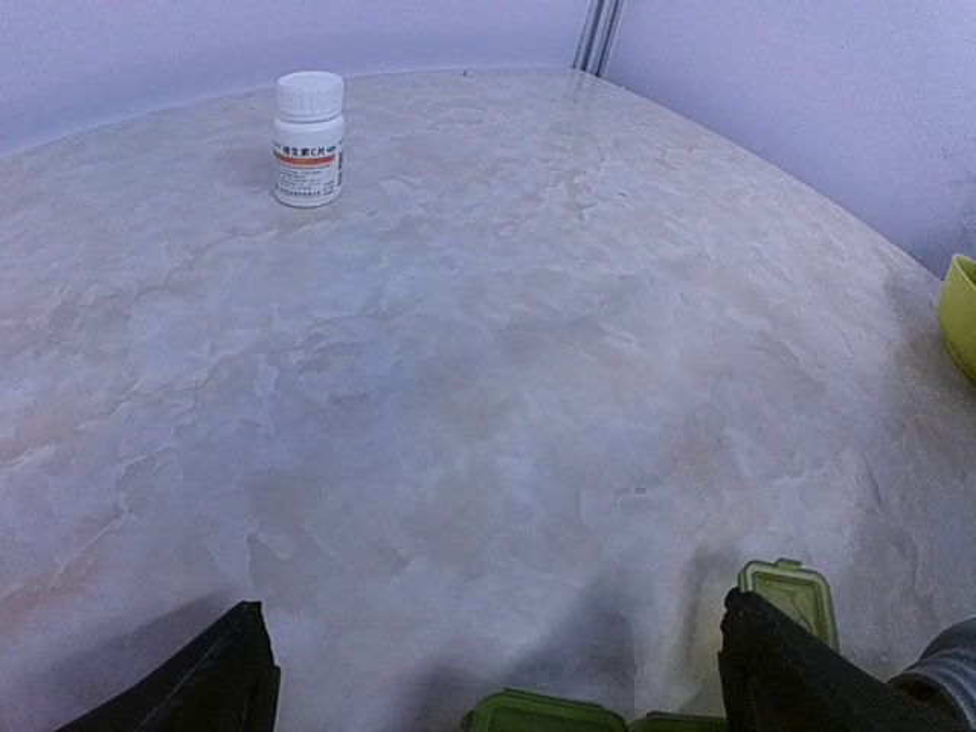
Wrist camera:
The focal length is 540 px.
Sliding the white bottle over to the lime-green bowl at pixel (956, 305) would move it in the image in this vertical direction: down.
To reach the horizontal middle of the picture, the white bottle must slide right.
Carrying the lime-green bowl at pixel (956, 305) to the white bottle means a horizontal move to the left in the frame.
